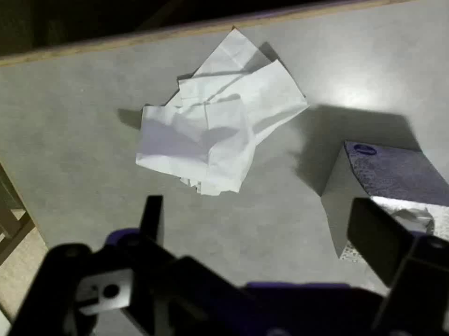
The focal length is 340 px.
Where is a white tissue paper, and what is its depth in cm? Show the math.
Pixel: (239, 98)
Edges: (171, 174), (266, 57)
Size in the image = sqrt((266 - 171)**2 + (174 - 57)**2) = 151 px
Real size ~ 20.6 cm
Depth = focal length * real size / size in the image = 340 * 20.6 / 151 = 46.4 cm
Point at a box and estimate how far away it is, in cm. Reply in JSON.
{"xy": [389, 174], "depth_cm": 43.9}
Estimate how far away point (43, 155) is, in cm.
59.8
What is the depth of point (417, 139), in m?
0.489
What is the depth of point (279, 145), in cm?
52.5
